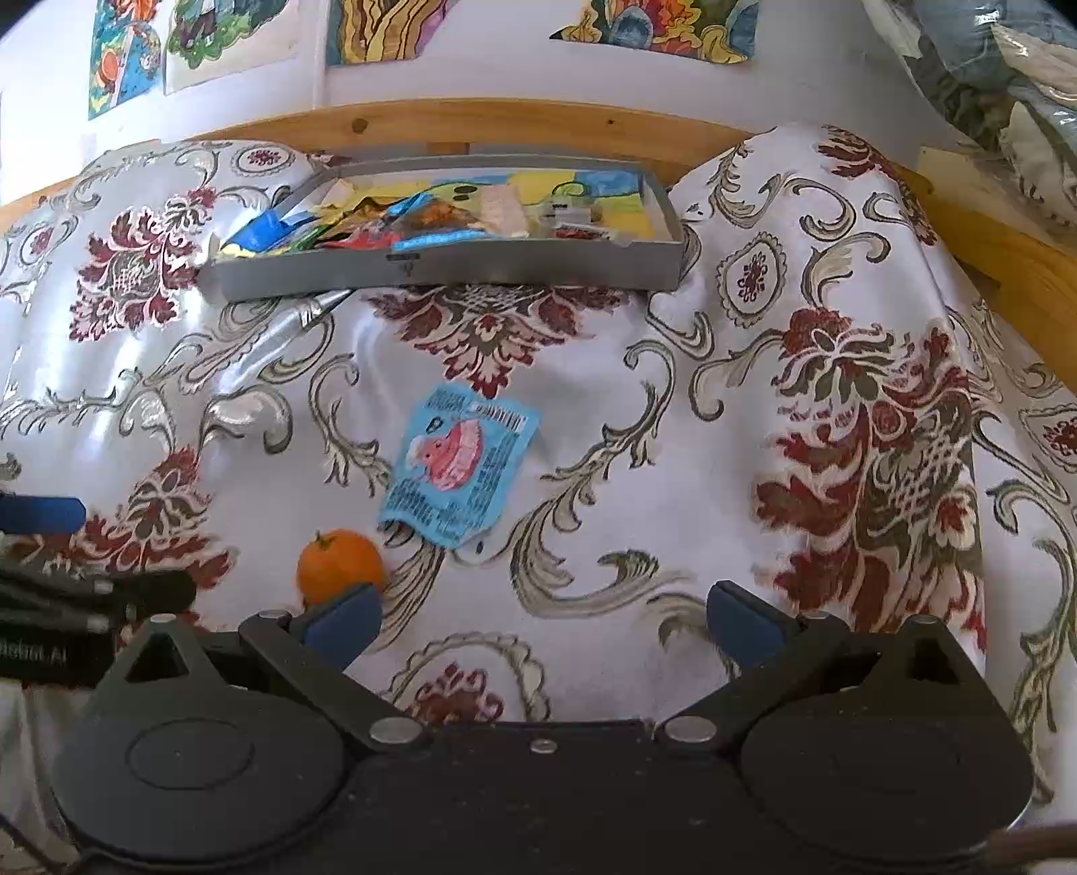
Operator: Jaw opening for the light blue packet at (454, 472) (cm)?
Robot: 6.0 cm
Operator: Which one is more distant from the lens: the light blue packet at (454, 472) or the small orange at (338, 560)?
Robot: The light blue packet
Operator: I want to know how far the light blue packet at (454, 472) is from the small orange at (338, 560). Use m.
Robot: 0.077 m
